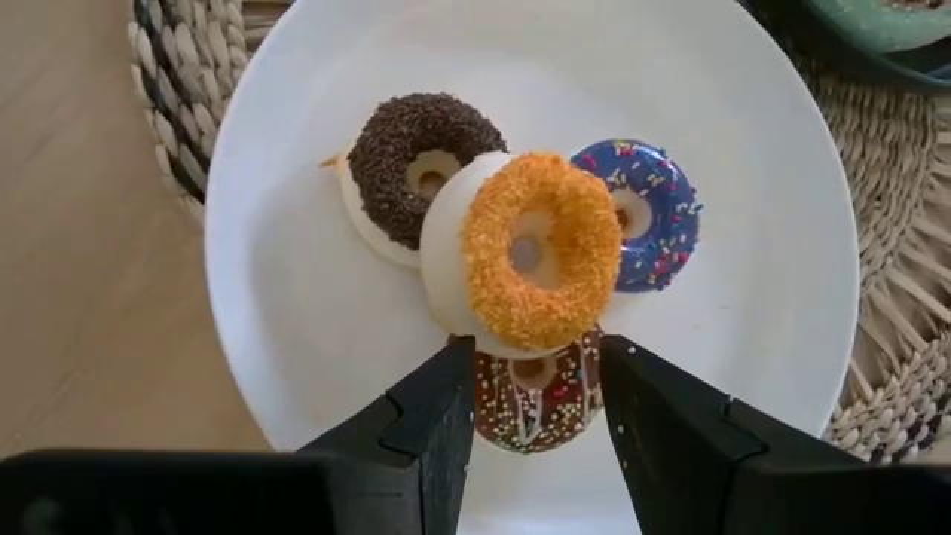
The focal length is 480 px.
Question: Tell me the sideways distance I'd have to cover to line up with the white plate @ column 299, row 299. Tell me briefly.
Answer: For the white plate @ column 299, row 299: 5.8 centimeters left.

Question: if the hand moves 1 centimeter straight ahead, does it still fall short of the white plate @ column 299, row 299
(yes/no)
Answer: yes

